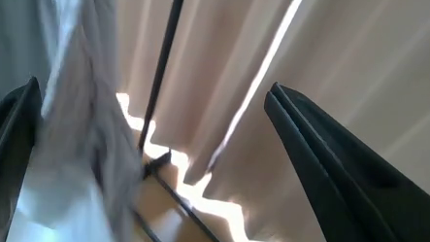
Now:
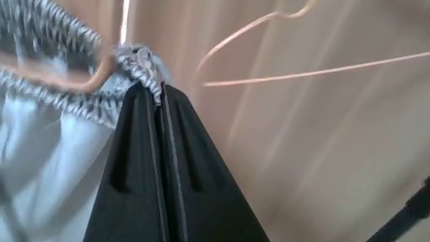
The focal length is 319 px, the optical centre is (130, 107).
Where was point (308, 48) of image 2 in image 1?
out of view
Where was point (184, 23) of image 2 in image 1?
[379, 24]
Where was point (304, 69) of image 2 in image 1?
out of view
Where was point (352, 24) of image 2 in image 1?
out of view
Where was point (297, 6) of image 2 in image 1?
out of view
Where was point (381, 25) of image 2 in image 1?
out of view
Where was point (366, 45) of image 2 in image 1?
out of view
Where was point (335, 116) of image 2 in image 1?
out of view
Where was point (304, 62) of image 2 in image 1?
out of view
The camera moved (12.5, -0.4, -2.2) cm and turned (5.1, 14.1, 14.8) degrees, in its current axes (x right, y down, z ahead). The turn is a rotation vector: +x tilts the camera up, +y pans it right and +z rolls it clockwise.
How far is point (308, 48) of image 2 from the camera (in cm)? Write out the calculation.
Match in image 1: out of view, so can't triangulate
Depth by eye ≈ 57.0 cm
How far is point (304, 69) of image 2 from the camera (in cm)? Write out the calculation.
Match in image 1: out of view, so can't triangulate
Depth by eye ≈ 59.7 cm
